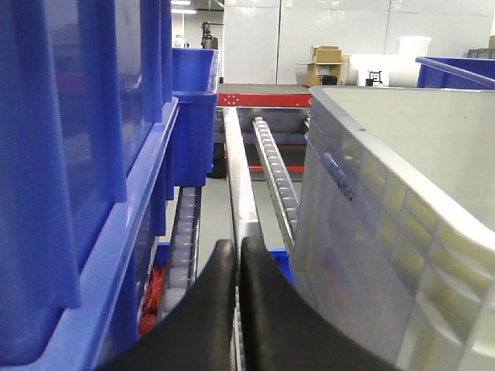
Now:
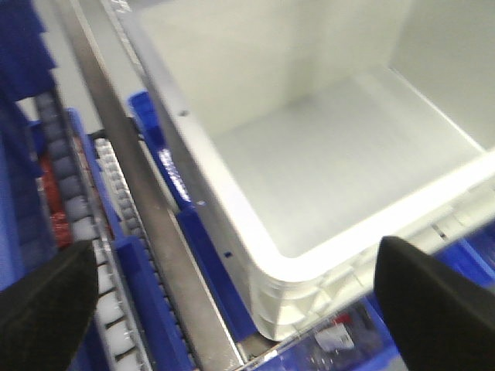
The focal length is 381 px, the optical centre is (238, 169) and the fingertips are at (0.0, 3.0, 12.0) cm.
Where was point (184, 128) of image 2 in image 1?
[361, 136]
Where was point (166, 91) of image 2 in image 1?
[344, 119]
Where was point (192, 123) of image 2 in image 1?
[371, 137]
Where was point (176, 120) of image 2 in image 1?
[354, 132]
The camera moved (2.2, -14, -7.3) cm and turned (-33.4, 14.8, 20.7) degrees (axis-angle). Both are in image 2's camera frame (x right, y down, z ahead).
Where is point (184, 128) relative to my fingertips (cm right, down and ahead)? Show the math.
Same point in image 1: (361, 136)
Lens distortion: small
Without the rotation = (361, 136) rotated by (33.4, -14.8, -20.7) degrees = (206, -157)
Parallax in y = -157 - 128 = -285 px
Pixels from centre = -157 - 169 = -326 px
Depth = (focal length * move down - pixels from centre * move ahead) / parallax = (381 * (-14) - (-326) * (-7.3)) / (-285) = (-5334 - 2379.8) / (-285) = -7713.8 / (-285) = 27.1 cm
Right of the camera = (x - centre x) * depth / focal length = (184 - 238) * 27.1 / 381 = -3.8 cm
Down from the camera = (y - centre y) * depth / focal length = (128 - 169) * 27.1 / 381 = -2.9 cm
From the fingertips = (right, down, depth) - fingertips = (-3.8, -2.9, 27.1) - (0.0, 3.0, 12.0) = (-3.8, -5.9, 15.1) cm
Would the fingertips close on that exact spot? no
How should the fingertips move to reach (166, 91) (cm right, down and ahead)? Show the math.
Same point in image 1: (344, 119)
Lens distortion: small
Without the rotation = (344, 119) rotated by (33.4, -14.8, -20.7) degrees = (179, -179)
Parallax in y = -179 - 91 = -270 px
Pixels from centre = -179 - 169 = -348 px
Depth = (focal length * move down - pixels from centre * move ahead) / parallax = (381 * (-14) - (-348) * (-7.3)) / (-270) = (-5334 - 2540.4) / (-270) = -7874.4 / (-270) = 29.2 cm
Right of the camera = (x - centre x) * depth / focal length = (166 - 238) * 29.2 / 381 = -5.5 cm
Down from the camera = (y - centre y) * depth / focal length = (91 - 169) * 29.2 / 381 = -6.0 cm
From the fingertips = (right, down, depth) - fingertips = (-5.5, -6.0, 29.2) - (0.0, 3.0, 12.0) = (-5.5, -9.0, 17.2) cm
Would the fingertips close on that exact spot? no
